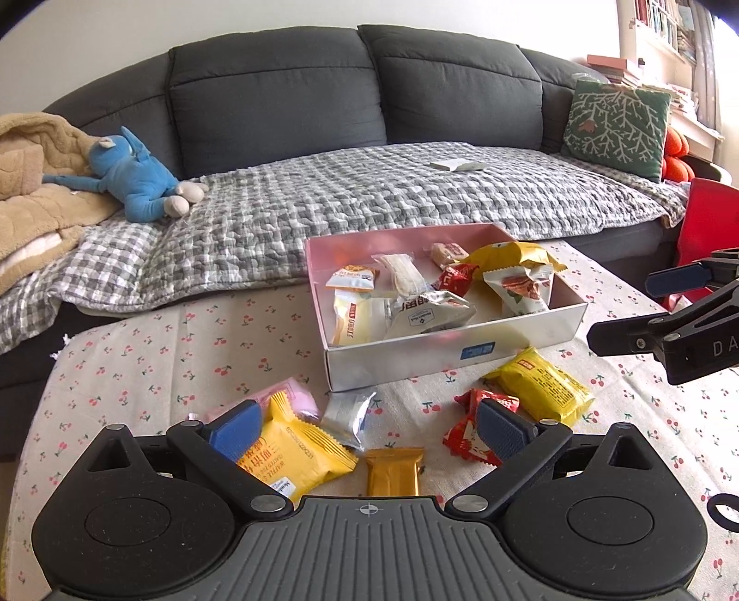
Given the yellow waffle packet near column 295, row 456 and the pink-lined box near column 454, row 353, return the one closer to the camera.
yellow waffle packet
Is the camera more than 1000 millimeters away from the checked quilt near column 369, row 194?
no
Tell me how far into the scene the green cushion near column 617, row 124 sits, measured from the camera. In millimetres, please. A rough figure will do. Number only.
767
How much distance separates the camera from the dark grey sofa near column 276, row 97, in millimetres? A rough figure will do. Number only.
726
